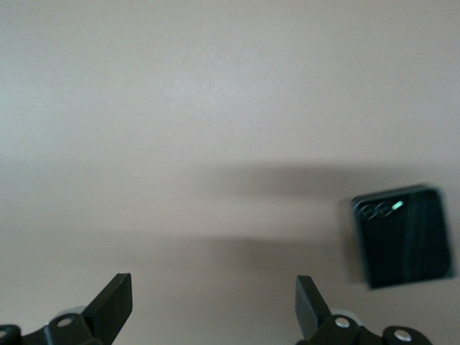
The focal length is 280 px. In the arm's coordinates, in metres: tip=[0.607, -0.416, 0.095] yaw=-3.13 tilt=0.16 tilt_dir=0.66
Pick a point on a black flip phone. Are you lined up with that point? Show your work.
Black flip phone: pixel (399, 223)
Going straight down, the gripper lands at: (234, 221)
Error right in the image ~ 0.137 m
Error up in the image ~ 0.009 m
Image right, in the arm's axes = (cos(yaw), sin(yaw)) = (cos(-3.13), sin(-3.13)) = (-1.000, -0.012)
Image up, in the arm's axes = (-sin(yaw), cos(yaw)) = (0.012, -1.000)
Move = error right * image right + error up * image up = 0.137 * (-1.000, -0.012) + 0.009 * (0.012, -1.000) = (-0.137, -0.011) m
New position = tip + move = (0.607, -0.416) + (-0.137, -0.011) = (0.470, -0.427) m
Length of the move = sqrt((-0.137)**2 + (-0.011)**2) = 0.137 m
Lined up (within 0.02 m)? 0.137 >= 0.02, so no
